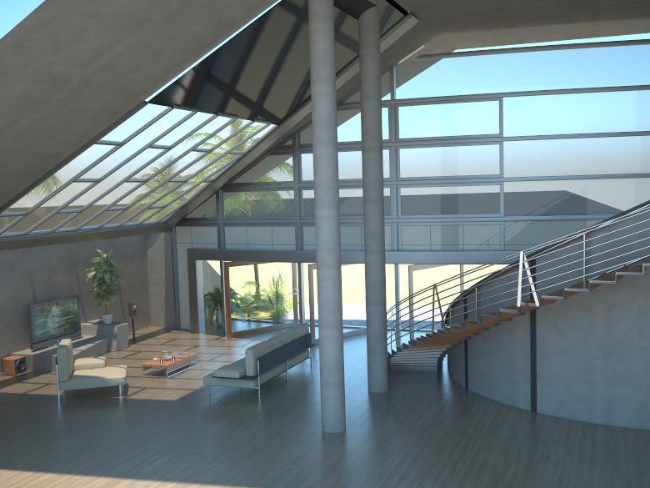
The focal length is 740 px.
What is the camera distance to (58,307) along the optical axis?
17242mm

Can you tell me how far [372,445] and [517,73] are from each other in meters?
9.31

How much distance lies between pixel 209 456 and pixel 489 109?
993cm

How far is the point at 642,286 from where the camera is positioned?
1082 centimetres

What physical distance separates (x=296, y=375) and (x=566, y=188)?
281 inches

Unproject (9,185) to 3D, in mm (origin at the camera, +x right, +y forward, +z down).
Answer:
(-5308, 12646, -980)

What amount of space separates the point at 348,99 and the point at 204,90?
17.9 ft

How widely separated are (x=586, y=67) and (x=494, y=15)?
260cm

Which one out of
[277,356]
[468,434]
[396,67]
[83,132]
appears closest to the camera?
[468,434]

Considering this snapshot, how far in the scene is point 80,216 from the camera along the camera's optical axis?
15897mm

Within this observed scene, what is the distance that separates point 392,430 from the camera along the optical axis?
11399 millimetres

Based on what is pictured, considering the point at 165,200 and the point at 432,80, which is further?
the point at 165,200

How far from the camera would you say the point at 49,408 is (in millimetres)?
13303

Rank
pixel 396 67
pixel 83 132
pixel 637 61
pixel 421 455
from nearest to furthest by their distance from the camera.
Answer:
1. pixel 421 455
2. pixel 83 132
3. pixel 637 61
4. pixel 396 67

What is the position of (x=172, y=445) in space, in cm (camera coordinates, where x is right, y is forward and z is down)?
(-229, 1110, 301)

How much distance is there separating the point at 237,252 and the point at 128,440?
811cm

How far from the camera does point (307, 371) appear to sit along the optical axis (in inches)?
602

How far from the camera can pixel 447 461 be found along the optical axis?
9.99m

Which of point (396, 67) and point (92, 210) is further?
point (396, 67)

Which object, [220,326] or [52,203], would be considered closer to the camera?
[52,203]

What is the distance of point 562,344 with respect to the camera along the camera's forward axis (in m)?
11.6

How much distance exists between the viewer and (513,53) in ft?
53.1

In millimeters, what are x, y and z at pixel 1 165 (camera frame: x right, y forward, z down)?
(-5062, 11757, -1224)
